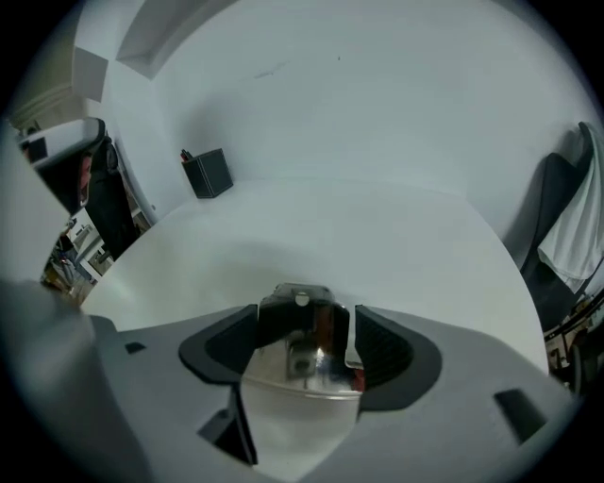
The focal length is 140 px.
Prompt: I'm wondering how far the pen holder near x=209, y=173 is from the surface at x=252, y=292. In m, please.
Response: 0.342 meters

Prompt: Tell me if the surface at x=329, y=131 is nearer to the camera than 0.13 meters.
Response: no

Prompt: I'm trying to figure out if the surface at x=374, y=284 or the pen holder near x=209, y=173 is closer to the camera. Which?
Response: the surface at x=374, y=284

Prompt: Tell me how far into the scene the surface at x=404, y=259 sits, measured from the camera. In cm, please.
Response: 16.4 centimeters

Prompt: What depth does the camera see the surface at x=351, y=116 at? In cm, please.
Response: 24.6 centimeters

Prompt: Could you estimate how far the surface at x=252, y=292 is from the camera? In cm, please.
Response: 15.4 centimeters

